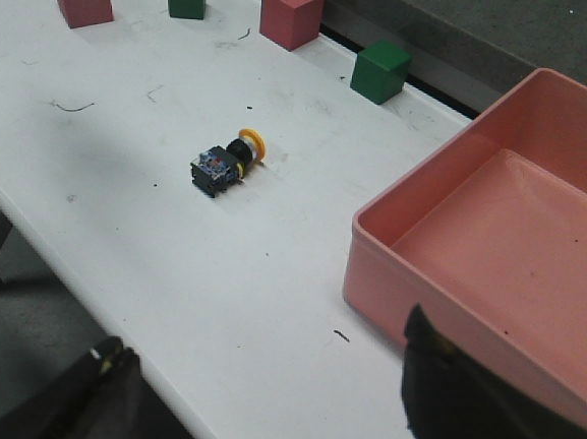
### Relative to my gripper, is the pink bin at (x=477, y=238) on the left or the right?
Right.

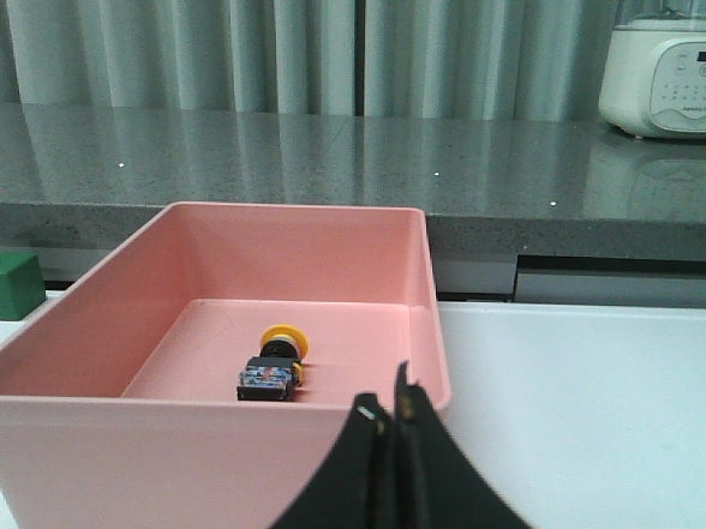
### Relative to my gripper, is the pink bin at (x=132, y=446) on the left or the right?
Left.

